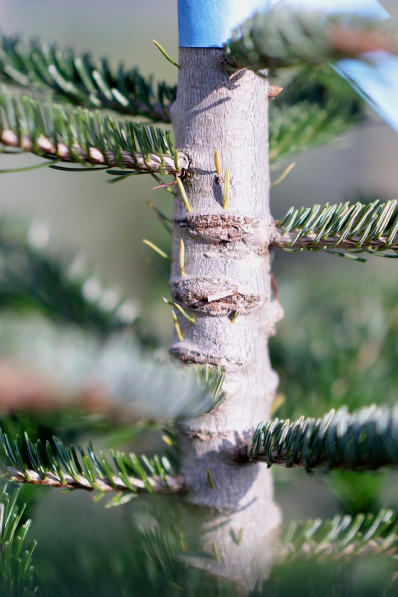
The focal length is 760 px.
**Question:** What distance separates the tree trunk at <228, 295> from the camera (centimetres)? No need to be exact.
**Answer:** 39cm.

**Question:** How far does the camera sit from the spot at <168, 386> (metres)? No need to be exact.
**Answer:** 0.31m.

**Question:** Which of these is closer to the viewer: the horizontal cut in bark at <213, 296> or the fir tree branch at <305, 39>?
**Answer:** The fir tree branch.

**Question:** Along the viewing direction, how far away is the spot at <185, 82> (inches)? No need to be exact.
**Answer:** 15in.

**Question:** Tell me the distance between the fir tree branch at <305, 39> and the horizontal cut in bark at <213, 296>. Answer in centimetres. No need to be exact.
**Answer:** 14cm.

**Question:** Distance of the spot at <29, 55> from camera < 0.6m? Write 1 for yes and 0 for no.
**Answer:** 1

